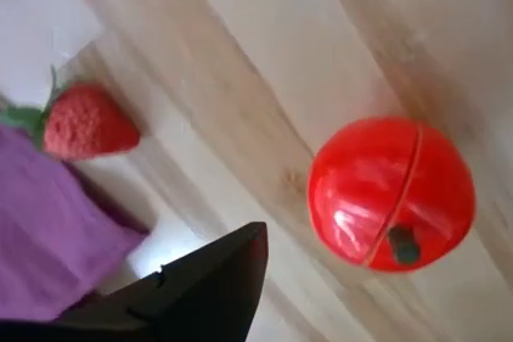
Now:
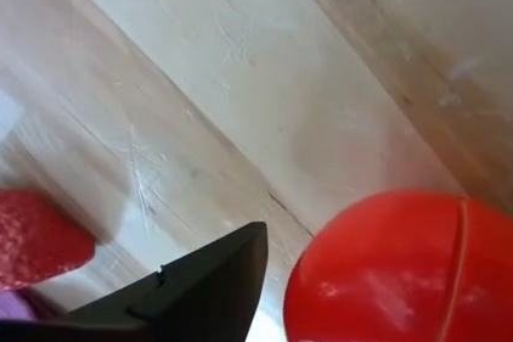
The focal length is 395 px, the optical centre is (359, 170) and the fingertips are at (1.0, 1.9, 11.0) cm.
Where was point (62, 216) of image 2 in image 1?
[119, 111]
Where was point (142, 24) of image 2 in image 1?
out of view
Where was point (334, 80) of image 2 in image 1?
[335, 37]
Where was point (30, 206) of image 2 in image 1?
[100, 100]
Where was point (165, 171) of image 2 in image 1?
[204, 83]
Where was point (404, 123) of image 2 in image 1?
[376, 69]
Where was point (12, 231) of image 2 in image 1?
[93, 114]
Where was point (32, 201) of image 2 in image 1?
[100, 97]
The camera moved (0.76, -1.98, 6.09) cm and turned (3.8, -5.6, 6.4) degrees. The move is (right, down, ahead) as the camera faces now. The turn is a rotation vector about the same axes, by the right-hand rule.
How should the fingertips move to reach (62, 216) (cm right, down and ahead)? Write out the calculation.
Same point in image 1: (119, 111)
Lens distortion: small
Without the rotation = (119, 111) rotated by (-3.8, 5.6, -6.4) degrees = (167, 163)
Shift in x = 167 − 62 = 105 px
Pixels from centre = 167 − 359 = -192 px
Depth = (focal length × move right − pixels from centre × move ahead) / shift = (395 × 0.76 − (-192) × 6.09) / 105 = (300.2 − (-1169.28)) / 105 = 1469.48 / 105 = 14.0 cm
Right of the camera ≈ -10.7 cm
Down from the camera ≈ 1.6 cm
From the fingertips = (right, down, depth) − fingertips = (-10.7, 1.6, 14.0) − (1.0, 1.9, 11.0) = (-11.7, -0.3, 3.0) cm
Is that point where the fingertips would close? no
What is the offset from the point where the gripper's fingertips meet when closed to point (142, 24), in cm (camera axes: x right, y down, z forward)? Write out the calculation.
Same point in image 1: out of view, so can't triangulate
Estimated depth ≈ 11.0 cm
Right of the camera = (x − centre x) × depth / focal length = (142 − 359) × 11.0 / 395 = -6.0 cm
Down from the camera = (y − centre y) × depth / focal length = (24 − 170) × 11.0 / 395 = -4.1 cm
From the fingertips = (right, down, depth) − fingertips = (-6.0, -4.1, 11.0) − (1.0, 1.9, 11.0) = (-7.0, -6.0, 0.0) cm
Is that point where the fingertips would close? no
